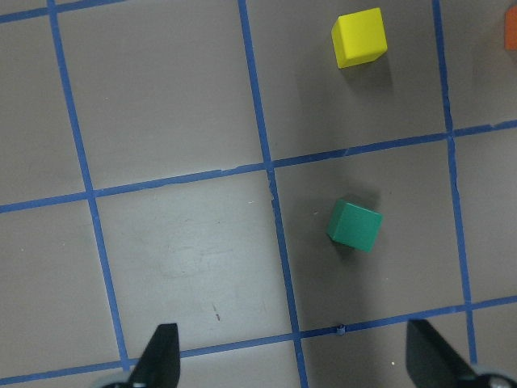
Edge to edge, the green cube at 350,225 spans 2.3 inches.
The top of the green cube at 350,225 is 2.0 inches above the table.
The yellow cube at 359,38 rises 1.9 inches from the table.
